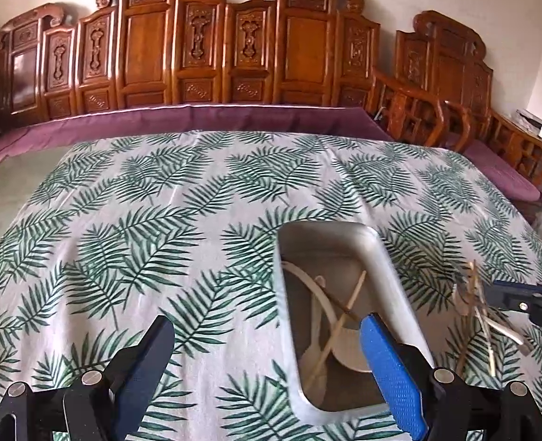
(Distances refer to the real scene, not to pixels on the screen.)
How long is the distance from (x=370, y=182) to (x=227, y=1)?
3.540ft

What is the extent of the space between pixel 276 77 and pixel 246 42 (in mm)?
210

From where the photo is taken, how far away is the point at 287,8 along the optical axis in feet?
3.339

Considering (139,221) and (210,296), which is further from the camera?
(139,221)

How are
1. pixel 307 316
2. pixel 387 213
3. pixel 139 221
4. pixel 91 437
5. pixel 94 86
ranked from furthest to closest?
pixel 94 86
pixel 387 213
pixel 139 221
pixel 307 316
pixel 91 437

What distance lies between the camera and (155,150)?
550mm

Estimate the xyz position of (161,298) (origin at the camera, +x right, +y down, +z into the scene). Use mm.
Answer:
(-119, 83, 290)

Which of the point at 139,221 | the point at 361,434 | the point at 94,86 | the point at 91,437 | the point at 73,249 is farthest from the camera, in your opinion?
the point at 94,86

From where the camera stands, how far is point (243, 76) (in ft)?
3.741

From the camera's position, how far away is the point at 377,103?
1.181 meters

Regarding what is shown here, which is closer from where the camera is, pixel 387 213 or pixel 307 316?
pixel 307 316

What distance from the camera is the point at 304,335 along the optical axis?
27.1 centimetres

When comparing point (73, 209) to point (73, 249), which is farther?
point (73, 209)

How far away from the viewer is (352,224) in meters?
0.333

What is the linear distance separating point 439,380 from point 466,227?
49.4 cm

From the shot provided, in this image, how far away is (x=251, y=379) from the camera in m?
0.233

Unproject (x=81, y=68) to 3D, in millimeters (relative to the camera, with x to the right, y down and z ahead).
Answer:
(-870, -728, 998)

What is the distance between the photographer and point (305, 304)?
0.988 feet

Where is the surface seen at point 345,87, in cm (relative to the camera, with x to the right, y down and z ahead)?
(34.1, -61.8, 120.4)

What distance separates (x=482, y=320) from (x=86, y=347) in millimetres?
474

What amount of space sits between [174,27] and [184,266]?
116.0 cm

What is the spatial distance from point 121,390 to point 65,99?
1496 millimetres

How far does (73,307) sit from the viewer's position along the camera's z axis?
0.258m
